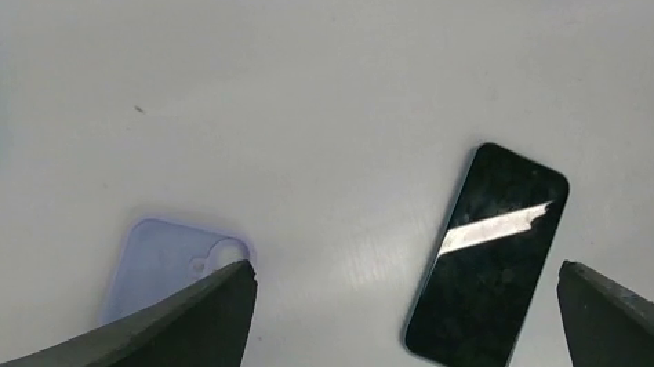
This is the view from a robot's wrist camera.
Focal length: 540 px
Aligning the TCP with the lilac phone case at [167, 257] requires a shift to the left.
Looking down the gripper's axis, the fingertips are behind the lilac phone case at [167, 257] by 10 centimeters.
